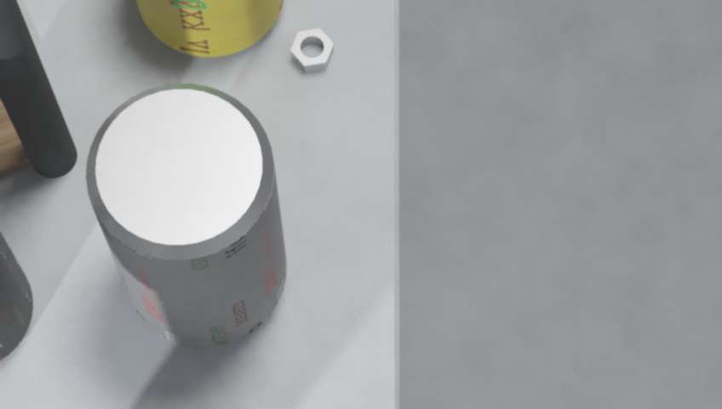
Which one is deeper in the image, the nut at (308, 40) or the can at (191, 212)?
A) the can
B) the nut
B

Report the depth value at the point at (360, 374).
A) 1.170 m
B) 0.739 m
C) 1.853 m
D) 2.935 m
B

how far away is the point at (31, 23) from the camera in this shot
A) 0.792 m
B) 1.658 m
A

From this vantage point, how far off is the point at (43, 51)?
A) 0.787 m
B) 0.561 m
A

